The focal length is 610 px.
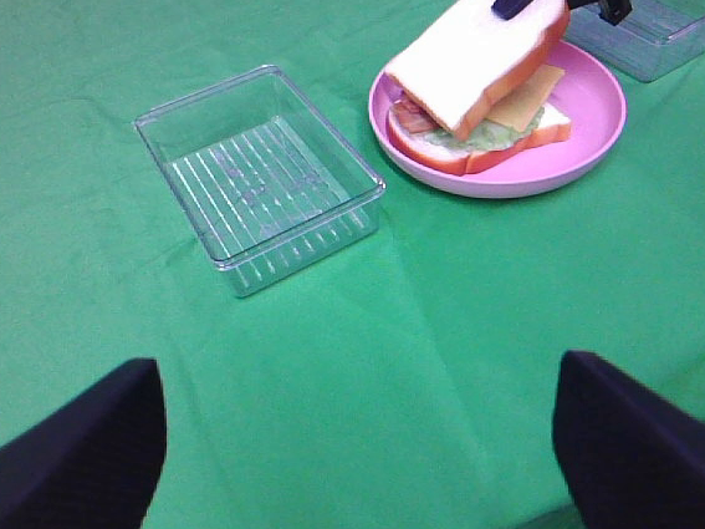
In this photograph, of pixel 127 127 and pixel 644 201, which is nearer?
pixel 644 201

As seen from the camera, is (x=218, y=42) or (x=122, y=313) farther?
(x=218, y=42)

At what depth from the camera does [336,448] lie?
36.7cm

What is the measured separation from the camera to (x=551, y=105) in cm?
51.2

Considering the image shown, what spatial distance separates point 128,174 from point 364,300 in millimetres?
249

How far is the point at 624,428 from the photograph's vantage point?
3.75 inches

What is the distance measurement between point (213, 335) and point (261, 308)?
0.04 meters

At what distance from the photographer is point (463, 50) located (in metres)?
0.46

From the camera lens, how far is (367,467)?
359mm

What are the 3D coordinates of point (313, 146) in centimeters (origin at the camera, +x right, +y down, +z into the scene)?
(-3.3, -10.2, 52.3)

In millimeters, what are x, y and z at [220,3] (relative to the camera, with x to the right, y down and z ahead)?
(-154, -304, 708)

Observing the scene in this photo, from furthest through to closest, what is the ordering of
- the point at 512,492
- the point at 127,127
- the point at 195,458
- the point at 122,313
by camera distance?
the point at 127,127
the point at 122,313
the point at 195,458
the point at 512,492

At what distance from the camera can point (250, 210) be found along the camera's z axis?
493 millimetres

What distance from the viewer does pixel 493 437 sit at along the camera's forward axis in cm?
36.4

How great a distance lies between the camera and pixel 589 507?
0.11 m

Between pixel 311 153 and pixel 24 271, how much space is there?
24.3 centimetres

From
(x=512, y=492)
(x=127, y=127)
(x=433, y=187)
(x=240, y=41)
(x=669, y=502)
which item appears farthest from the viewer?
(x=240, y=41)

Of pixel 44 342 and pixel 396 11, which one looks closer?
pixel 44 342

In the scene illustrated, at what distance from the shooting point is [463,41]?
465 millimetres

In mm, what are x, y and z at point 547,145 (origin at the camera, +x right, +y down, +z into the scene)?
(163, -100, 509)

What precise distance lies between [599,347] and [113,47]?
0.57 meters

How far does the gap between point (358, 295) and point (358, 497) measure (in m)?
0.14

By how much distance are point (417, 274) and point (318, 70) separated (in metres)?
0.27
